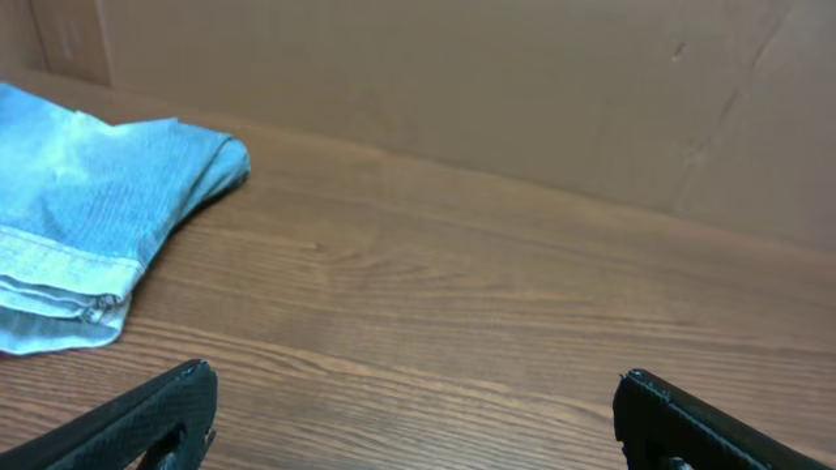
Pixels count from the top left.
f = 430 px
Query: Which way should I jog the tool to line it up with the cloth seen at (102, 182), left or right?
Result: left
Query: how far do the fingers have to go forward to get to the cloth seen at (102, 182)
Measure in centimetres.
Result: 23.3 cm
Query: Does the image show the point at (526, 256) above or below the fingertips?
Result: above
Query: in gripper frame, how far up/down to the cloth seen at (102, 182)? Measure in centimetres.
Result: down by 3.1 cm
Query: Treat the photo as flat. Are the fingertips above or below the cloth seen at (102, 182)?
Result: below
